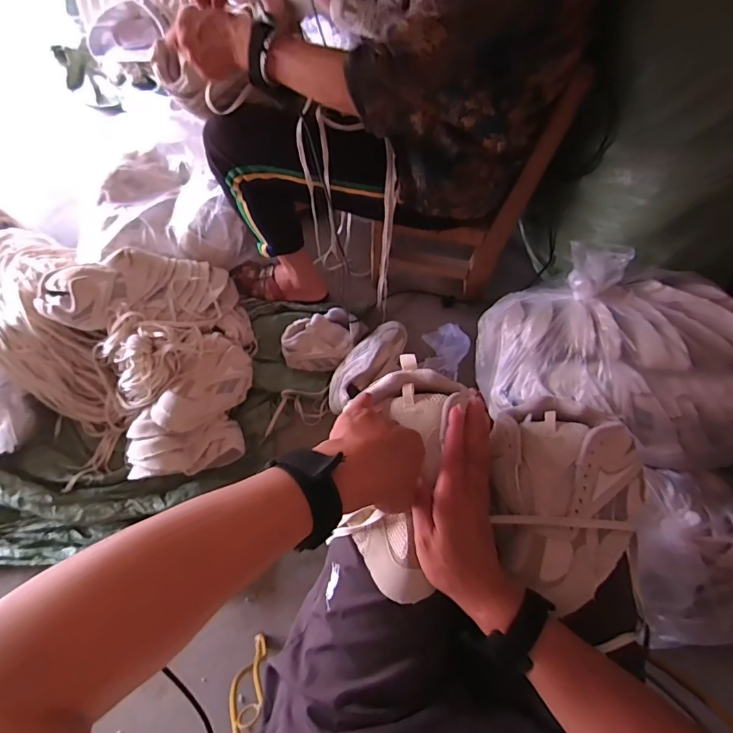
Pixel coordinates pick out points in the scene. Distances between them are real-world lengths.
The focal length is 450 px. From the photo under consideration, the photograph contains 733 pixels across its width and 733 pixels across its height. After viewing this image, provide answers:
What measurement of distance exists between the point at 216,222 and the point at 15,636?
0.987 m

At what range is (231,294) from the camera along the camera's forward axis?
1069 mm

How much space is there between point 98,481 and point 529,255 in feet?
3.508

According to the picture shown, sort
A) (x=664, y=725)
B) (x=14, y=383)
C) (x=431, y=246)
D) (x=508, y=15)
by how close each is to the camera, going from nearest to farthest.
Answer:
(x=664, y=725)
(x=508, y=15)
(x=14, y=383)
(x=431, y=246)

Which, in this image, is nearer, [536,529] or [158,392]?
[536,529]

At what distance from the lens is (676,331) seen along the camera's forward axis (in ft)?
2.301

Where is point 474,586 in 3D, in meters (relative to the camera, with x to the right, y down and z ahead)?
(0.092, 0.186, 0.380)

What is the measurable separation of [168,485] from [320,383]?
38.0cm

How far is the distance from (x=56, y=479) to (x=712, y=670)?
4.136 feet

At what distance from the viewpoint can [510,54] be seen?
561 mm

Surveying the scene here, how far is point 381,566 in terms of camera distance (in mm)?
422

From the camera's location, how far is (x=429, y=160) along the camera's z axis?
721 mm

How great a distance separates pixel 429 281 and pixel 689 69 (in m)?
0.643

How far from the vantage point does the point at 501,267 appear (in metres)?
1.144

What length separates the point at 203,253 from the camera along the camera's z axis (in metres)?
1.058

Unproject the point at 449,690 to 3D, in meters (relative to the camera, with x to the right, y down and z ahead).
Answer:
(0.077, 0.301, 0.415)

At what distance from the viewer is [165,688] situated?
78.3 cm

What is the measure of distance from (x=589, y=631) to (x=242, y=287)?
982 millimetres

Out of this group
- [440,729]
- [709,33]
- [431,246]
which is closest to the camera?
[440,729]

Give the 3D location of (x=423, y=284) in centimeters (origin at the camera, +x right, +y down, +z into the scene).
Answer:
(15.5, -22.1, 121.0)

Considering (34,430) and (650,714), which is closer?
(650,714)

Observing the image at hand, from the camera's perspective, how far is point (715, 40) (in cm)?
64.4

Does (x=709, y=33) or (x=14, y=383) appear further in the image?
(x=14, y=383)
